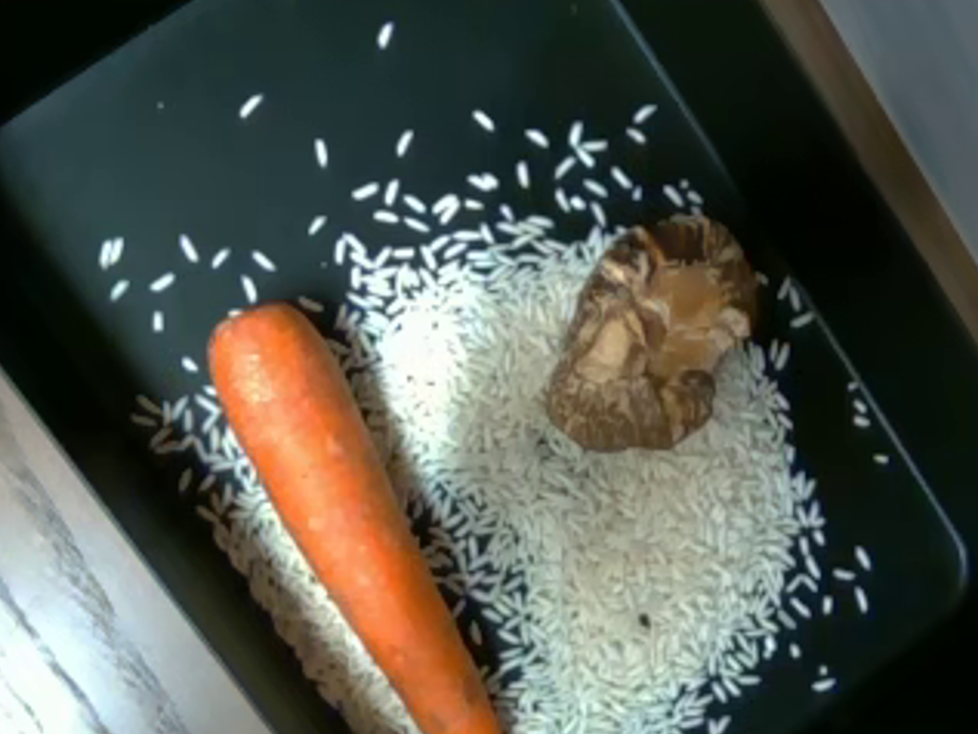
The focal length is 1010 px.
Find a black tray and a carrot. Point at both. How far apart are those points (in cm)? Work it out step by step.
Black tray: pixel (47, 137), depth: about 24.5 cm
Carrot: pixel (282, 383), depth: about 22.5 cm
Difference in the image plane: about 8.8 cm
Depth difference = 24.5 - 22.5 = 2.0 cm
Straight-line distance = sqrt(difference in the image plane^2 + depth difference^2) = sqrt(8.8^2 + 2.0^2) = 9.0 cm
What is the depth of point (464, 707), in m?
0.247
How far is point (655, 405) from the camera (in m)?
0.244
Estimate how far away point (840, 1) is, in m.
0.258
